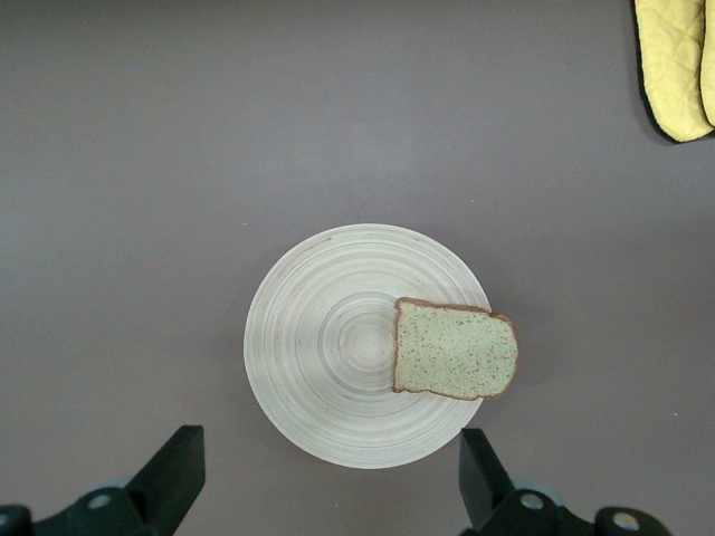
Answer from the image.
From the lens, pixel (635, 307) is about 0.542m away.
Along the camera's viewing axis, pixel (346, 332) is 0.542m out.
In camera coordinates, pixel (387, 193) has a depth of 0.534m.
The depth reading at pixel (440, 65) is 0.516m.
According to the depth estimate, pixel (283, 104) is 0.521m from the camera.
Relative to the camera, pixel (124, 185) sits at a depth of 0.531m.
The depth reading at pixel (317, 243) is 0.504m.
